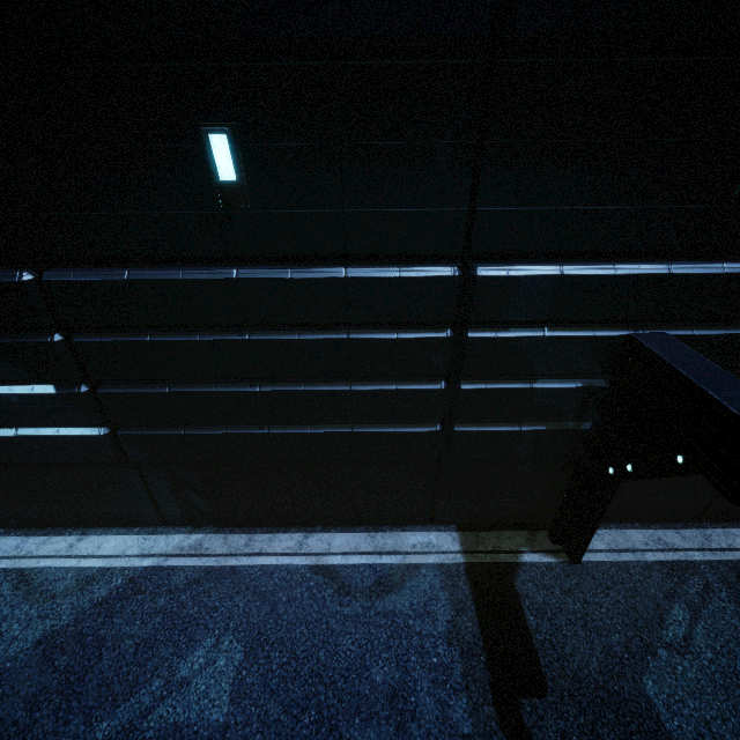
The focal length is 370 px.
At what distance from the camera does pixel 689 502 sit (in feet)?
26.3

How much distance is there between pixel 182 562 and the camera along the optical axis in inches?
304

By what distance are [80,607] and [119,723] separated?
235 centimetres

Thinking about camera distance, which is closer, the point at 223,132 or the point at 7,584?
the point at 223,132

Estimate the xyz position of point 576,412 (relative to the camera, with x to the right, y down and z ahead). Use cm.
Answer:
(357, 73, 639)

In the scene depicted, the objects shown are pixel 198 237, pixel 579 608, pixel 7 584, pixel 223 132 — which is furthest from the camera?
pixel 7 584

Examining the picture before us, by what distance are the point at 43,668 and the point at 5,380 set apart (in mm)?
4865

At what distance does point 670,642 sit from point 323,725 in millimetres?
6009

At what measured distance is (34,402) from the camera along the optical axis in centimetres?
623

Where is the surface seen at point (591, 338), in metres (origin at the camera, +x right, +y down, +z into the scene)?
(3.37, -0.48, 5.63)

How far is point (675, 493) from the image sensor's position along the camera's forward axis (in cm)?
785

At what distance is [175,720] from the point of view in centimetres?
562

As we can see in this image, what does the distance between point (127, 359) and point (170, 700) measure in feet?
17.8

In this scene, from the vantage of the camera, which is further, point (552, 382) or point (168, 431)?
point (168, 431)

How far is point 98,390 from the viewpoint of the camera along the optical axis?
6.12 meters

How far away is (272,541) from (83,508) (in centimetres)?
412

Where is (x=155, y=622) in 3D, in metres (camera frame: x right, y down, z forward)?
(-3.92, 4.62, 6.77)

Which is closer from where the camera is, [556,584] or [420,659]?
[420,659]

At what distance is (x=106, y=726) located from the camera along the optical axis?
5.57 m

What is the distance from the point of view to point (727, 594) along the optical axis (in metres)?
7.07

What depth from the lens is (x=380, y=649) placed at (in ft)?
20.9

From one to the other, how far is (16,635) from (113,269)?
687 centimetres

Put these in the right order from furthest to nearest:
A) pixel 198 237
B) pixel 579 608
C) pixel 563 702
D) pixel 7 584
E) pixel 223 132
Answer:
pixel 7 584, pixel 579 608, pixel 563 702, pixel 198 237, pixel 223 132
